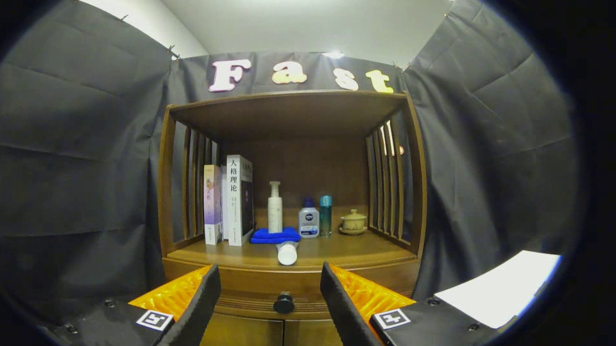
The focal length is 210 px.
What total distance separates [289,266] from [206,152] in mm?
464

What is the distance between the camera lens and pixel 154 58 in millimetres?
922

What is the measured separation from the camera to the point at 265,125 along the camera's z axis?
0.582m

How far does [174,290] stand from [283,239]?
0.461 metres

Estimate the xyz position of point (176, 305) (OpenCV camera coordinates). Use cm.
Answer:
(-6.2, 7.6, 6.8)

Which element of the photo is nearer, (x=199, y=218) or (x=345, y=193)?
(x=199, y=218)

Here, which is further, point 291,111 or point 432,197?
point 432,197

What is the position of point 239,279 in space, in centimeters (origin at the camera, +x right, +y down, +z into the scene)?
(-12.2, 23.2, 33.3)

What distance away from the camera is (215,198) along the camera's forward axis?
494mm

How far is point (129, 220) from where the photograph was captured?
633mm

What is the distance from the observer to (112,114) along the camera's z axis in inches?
24.78

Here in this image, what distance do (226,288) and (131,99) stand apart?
1.148 m

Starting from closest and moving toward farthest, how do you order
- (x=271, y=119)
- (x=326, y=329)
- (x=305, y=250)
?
(x=326, y=329), (x=305, y=250), (x=271, y=119)

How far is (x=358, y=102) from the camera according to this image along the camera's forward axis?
44.8cm

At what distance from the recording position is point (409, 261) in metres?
0.355

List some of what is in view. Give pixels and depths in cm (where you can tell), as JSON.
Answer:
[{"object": "dark round knob", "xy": [283, 302], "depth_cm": 30.0}, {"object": "wooden cabinet", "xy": [292, 269], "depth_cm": 34.8}, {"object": "teal canister", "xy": [326, 214], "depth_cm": 61.6}, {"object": "countertop", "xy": [346, 252], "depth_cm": 44.2}, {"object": "folded blue cloth", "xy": [277, 238], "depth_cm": 52.9}, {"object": "white sheet", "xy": [503, 295]}]

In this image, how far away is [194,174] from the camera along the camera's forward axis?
0.505 metres

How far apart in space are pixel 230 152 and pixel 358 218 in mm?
510
